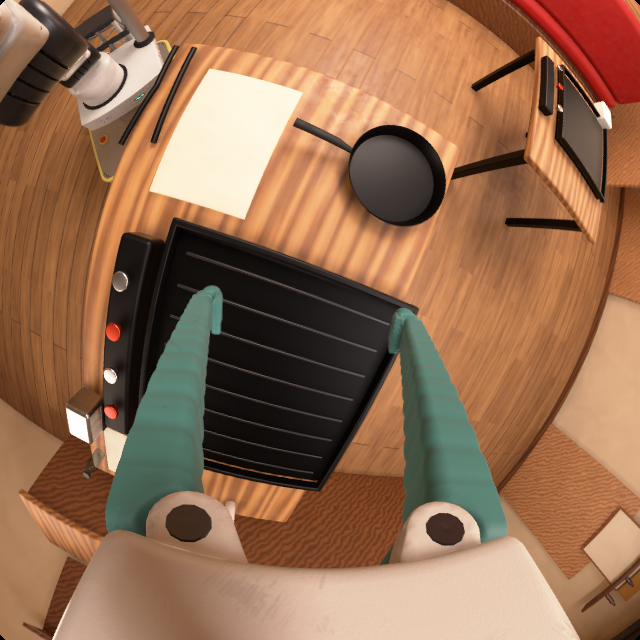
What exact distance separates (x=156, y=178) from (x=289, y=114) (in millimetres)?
352

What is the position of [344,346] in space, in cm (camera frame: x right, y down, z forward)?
(6.2, 6.7, 67.6)

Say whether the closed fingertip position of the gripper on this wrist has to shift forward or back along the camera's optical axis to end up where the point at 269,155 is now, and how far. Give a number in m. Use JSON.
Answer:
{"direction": "forward", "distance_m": 0.233}

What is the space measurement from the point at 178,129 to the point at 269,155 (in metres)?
0.25

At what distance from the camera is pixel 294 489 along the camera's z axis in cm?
84.8

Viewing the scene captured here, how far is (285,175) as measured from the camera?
0.56m

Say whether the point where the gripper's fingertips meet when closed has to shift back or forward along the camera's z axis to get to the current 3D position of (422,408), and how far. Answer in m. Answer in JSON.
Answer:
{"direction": "back", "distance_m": 0.197}

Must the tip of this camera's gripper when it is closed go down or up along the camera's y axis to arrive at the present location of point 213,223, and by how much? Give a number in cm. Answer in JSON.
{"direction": "up", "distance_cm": 22.0}

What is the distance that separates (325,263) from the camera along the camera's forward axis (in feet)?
2.08

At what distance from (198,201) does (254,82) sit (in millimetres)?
337

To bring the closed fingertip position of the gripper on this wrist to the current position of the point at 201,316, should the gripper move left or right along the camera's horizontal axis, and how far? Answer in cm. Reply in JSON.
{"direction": "left", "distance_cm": 7.4}

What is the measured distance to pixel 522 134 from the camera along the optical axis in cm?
128.3

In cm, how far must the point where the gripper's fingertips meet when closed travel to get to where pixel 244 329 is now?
36.0

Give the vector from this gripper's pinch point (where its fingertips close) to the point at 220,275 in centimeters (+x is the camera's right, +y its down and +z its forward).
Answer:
(-21.0, -9.7, 27.4)

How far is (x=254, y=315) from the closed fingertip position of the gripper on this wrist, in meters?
0.34

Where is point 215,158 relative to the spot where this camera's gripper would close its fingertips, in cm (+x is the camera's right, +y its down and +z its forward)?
(-22.7, -37.0, 21.3)

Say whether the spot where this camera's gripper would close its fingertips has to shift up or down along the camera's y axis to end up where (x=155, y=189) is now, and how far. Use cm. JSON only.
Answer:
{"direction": "up", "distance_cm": 30.8}

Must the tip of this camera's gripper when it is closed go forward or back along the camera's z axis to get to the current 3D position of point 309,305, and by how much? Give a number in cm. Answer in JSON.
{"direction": "forward", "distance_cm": 32.8}

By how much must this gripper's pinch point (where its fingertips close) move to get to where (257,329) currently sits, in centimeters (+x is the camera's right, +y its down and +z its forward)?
(-13.3, 2.6, 32.5)

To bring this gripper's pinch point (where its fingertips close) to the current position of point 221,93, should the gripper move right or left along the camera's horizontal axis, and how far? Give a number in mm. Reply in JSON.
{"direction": "left", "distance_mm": 225}
